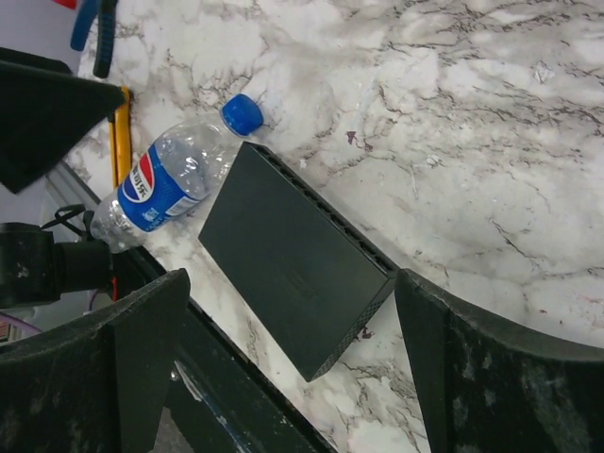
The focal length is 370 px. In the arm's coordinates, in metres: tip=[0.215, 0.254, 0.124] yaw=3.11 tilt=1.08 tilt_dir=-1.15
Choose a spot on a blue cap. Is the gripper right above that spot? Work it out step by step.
Blue cap: pixel (242, 115)
Where the gripper would land: (406, 265)
Offset right in the picture ≈ -0.121 m
Offset up in the picture ≈ 0.117 m
Picture right, in the arm's axes = (cos(yaw), sin(yaw)) = (cos(3.11), sin(3.11)) = (-1.000, 0.032)
Picture up, in the arm's axes = (-sin(yaw), cos(yaw)) = (-0.032, -1.000)
Move = offset right × picture right + offset up × picture up = -0.121 × (-1.000, 0.032) + 0.117 × (-0.032, -1.000) = (0.117, -0.121) m
New position = tip + move = (0.215, 0.254) + (0.117, -0.121) = (0.332, 0.133) m
Distance to move = √(0.117² + (-0.121)²) = 0.168 m
Lined up (within 0.02 m)? 0.168 ≥ 0.02, so no
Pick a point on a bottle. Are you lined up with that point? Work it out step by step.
Bottle: pixel (185, 164)
Where the gripper would land: (406, 265)
Offset right in the picture ≈ -0.193 m
Offset up in the picture ≈ 0.088 m
Picture right, in the arm's axes = (cos(yaw), sin(yaw)) = (cos(3.11), sin(3.11)) = (-1.000, 0.032)
Picture up, in the arm's axes = (-sin(yaw), cos(yaw)) = (-0.032, -1.000)
Move = offset right × picture right + offset up × picture up = -0.193 × (-1.000, 0.032) + 0.088 × (-0.032, -1.000) = (0.190, -0.094) m
New position = tip + move = (0.215, 0.254) + (0.190, -0.094) = (0.405, 0.160) m
Distance to move = √(0.190² + (-0.094)²) = 0.212 m
Lined up (within 0.02 m)? 0.212 ≥ 0.02, so no
